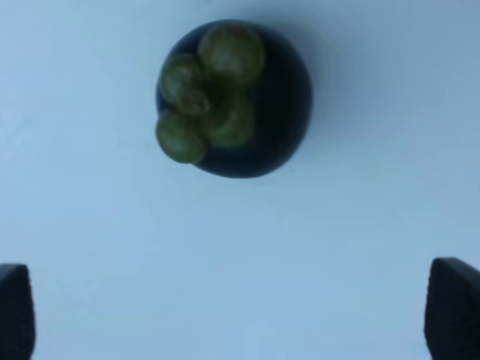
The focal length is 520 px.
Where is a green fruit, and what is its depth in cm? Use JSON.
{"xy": [182, 141], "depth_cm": 18.1}
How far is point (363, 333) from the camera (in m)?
0.25
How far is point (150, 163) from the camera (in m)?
0.25
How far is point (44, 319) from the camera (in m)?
0.29
